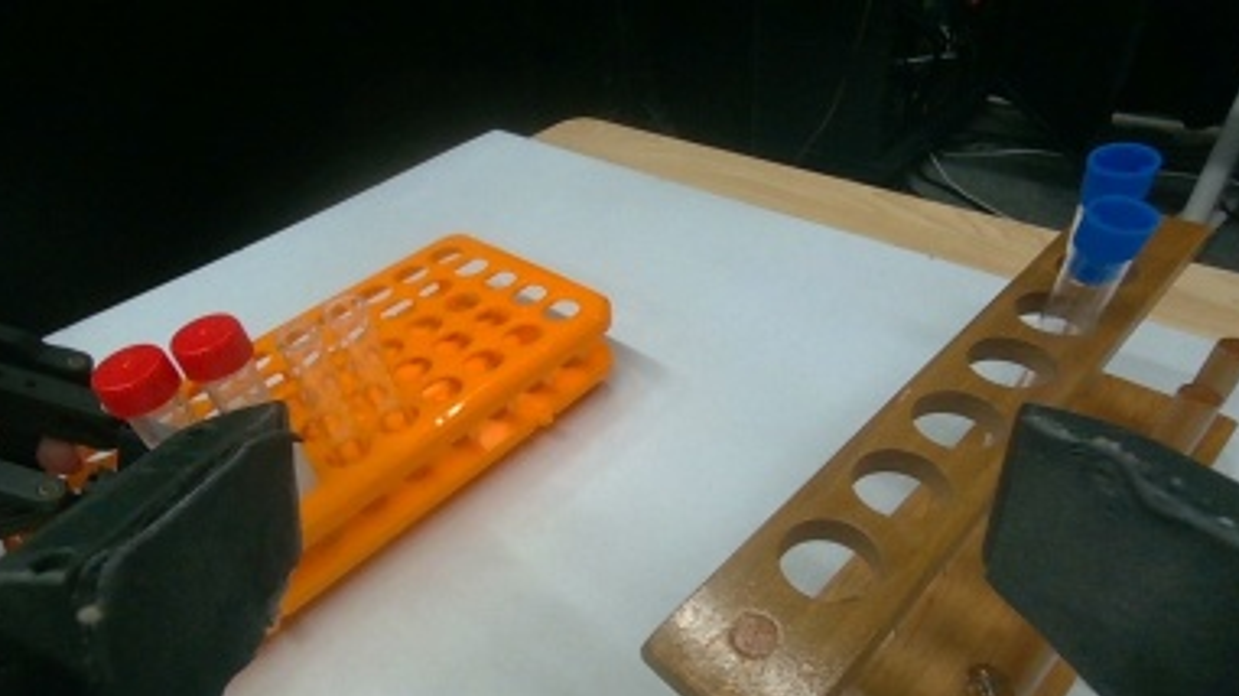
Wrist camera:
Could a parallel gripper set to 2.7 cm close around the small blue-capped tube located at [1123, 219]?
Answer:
yes
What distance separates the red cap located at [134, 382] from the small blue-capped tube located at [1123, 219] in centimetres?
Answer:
27.0
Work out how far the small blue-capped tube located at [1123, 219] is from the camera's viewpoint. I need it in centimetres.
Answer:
18.7
